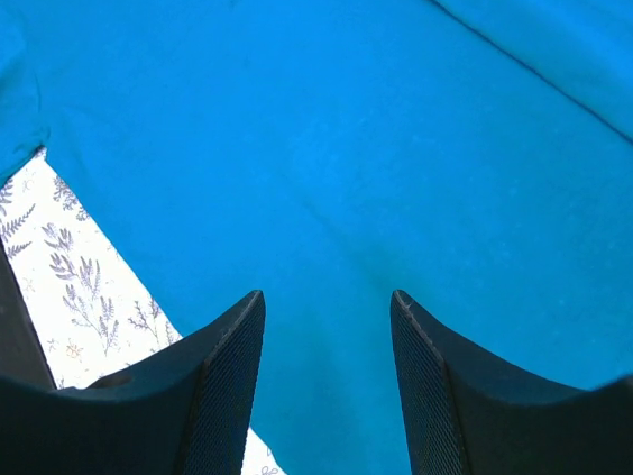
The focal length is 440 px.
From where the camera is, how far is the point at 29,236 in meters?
0.321

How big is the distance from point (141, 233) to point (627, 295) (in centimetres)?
28.4

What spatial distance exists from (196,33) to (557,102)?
23.4 centimetres

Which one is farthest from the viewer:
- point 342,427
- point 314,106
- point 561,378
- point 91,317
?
point 91,317

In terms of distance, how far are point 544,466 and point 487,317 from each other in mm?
194

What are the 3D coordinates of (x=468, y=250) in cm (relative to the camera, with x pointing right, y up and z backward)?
(8.3, -0.7, -23.7)

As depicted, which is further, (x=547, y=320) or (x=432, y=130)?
(x=432, y=130)

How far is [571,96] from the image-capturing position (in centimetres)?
23.4

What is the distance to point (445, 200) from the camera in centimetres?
24.4

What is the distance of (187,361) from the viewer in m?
0.088

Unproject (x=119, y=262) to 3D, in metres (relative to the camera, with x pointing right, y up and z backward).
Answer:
(-0.131, -0.017, -0.297)

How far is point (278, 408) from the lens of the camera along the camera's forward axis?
0.252 meters

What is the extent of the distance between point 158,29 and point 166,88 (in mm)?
46

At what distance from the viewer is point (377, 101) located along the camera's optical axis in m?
0.263

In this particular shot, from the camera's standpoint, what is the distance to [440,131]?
251mm

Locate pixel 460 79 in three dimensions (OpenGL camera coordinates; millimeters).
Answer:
(83, 91, -252)

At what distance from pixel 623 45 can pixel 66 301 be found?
1.224 feet

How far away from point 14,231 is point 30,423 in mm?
345

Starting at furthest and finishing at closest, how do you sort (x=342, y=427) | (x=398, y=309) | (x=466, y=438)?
(x=342, y=427) > (x=398, y=309) > (x=466, y=438)

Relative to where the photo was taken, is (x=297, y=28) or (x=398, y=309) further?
(x=297, y=28)

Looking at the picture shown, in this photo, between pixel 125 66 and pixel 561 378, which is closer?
pixel 561 378

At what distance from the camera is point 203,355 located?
0.091 m

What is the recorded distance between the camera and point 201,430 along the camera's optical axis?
7.9 cm
